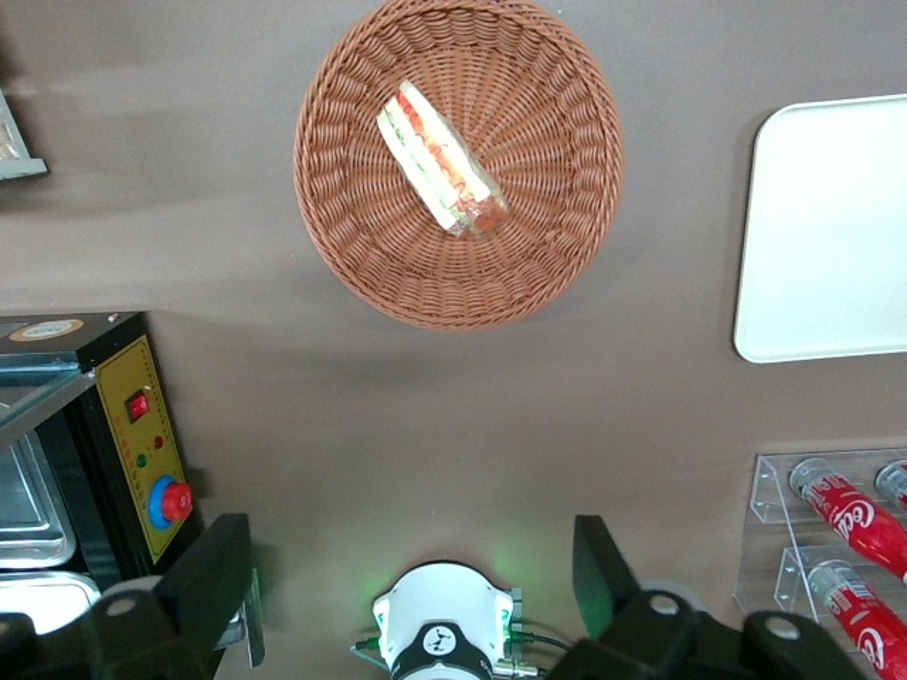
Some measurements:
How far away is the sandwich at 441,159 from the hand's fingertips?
34.1 cm.

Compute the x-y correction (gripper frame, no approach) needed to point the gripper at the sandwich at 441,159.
0.1 cm right / 15.4 cm up.

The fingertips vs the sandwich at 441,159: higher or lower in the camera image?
Lower.

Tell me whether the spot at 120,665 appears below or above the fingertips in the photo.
Below.

